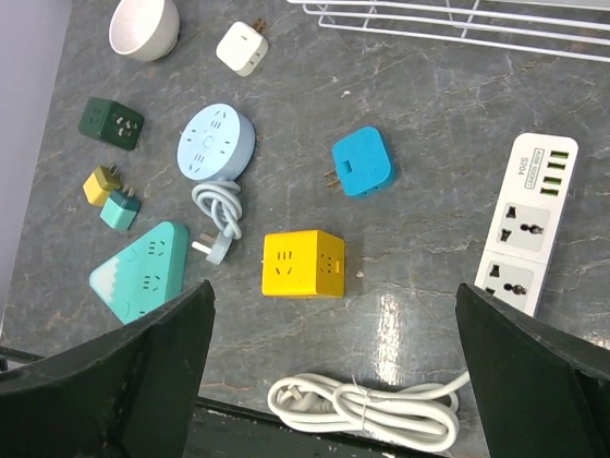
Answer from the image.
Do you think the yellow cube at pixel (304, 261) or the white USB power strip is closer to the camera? The white USB power strip.
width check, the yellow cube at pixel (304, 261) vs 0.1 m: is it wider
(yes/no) No.
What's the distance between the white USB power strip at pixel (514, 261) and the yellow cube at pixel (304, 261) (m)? 0.178 m.
